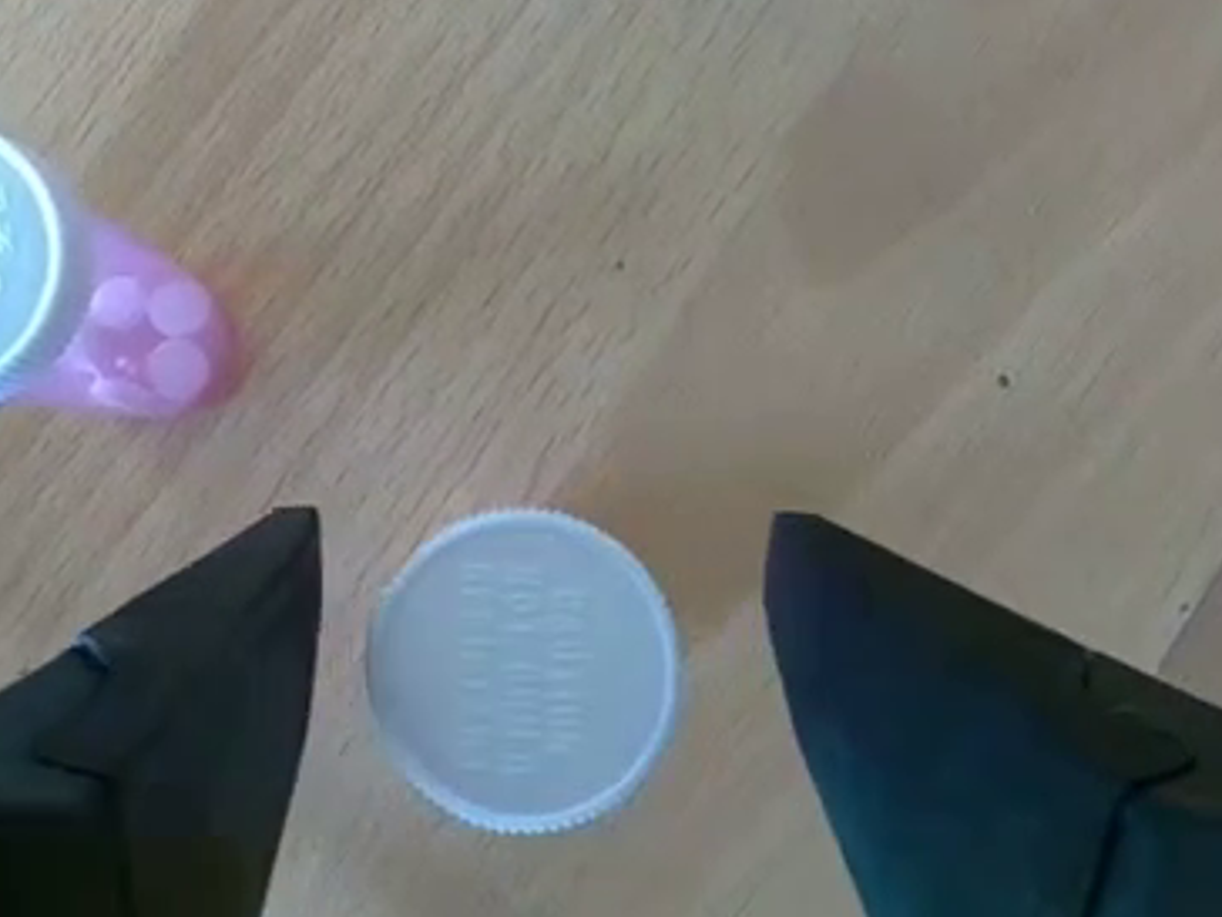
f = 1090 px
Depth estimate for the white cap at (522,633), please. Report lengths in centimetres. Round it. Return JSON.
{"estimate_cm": 9}
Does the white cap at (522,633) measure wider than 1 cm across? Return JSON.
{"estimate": true}
